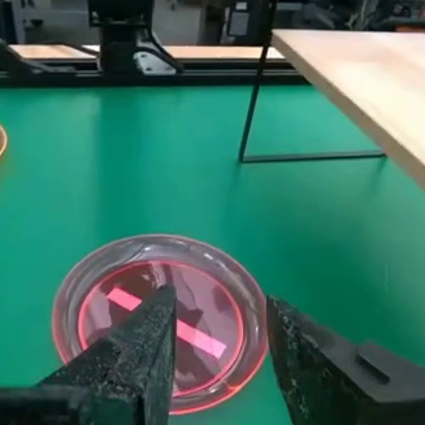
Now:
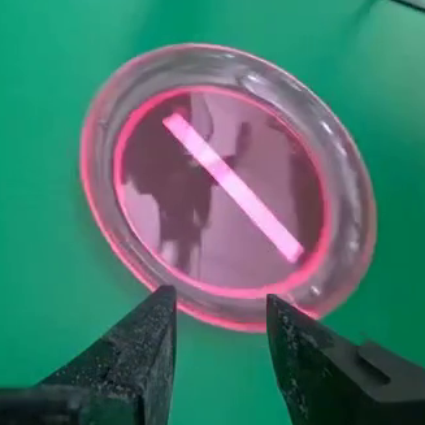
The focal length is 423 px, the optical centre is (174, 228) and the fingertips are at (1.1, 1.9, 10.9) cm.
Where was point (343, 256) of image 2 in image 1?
[257, 342]
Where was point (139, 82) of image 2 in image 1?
[87, 272]
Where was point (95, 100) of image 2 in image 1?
[58, 293]
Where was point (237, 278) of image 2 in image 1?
[183, 382]
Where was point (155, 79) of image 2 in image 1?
[97, 267]
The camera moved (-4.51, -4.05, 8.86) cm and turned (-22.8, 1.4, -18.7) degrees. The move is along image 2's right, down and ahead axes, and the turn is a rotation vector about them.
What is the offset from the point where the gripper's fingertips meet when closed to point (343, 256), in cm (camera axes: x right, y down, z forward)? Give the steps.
Same point in image 1: (257, 342)
Lens distortion: small
Without the rotation = (257, 342) rotated by (22.8, -1.4, 18.7) degrees = (231, 192)
Parallax in x = 231 - 343 = -112 px
Pixels from centre = 231 - 174 = 57 px
Depth = (focal length * move right - pixels from centre * move ahead) / parallax = (423 * (-4.51) - 57 * 8.86) / (-112) = (-1907.73 - 505.02) / (-112) = -2412.75 / (-112) = 21.5 cm
Right of the camera = (x - centre x) * depth / focal length = (343 - 174) * 21.5 / 423 = 8.6 cm
Down from the camera = (y - centre y) * depth / focal length = (256 - 228) * 21.5 / 423 = 1.4 cm
From the fingertips = (right, down, depth) - fingertips = (8.6, 1.4, 21.5) - (1.1, 1.9, 10.9) = (7.5, -0.5, 10.6) cm
Between the fingers? no
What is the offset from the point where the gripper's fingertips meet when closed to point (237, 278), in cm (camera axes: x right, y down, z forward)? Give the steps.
Same point in image 1: (183, 382)
Lens distortion: small
Without the rotation = (183, 382) rotated by (22.8, -1.4, 18.7) degrees = (152, 204)
Parallax in x = 152 - 237 = -85 px
Pixels from centre = 152 - 174 = -22 px
Depth = (focal length * move right - pixels from centre * move ahead) / parallax = (423 * (-4.51) - (-22) * 8.86) / (-85) = (-1907.73 - (-194.92)) / (-85) = -1712.81 / (-85) = 20.2 cm
Right of the camera = (x - centre x) * depth / focal length = (237 - 174) * 20.2 / 423 = 3.0 cm
Down from the camera = (y - centre y) * depth / focal length = (278 - 228) * 20.2 / 423 = 2.4 cm
From the fingertips = (right, down, depth) - fingertips = (3.0, 2.4, 20.2) - (1.1, 1.9, 10.9) = (1.9, 0.5, 9.3) cm
Between the fingers? no
